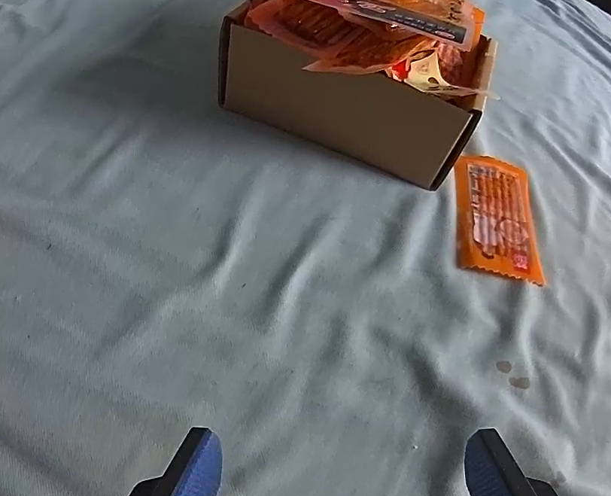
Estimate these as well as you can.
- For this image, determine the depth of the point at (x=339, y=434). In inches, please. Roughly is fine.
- around 9 inches
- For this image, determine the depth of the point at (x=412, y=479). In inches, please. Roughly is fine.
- around 8 inches
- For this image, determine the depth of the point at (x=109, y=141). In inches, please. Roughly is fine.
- around 12 inches
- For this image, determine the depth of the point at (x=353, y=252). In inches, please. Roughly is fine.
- around 11 inches
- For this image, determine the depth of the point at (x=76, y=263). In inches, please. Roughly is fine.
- around 10 inches
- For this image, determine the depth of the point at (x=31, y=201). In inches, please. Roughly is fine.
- around 11 inches
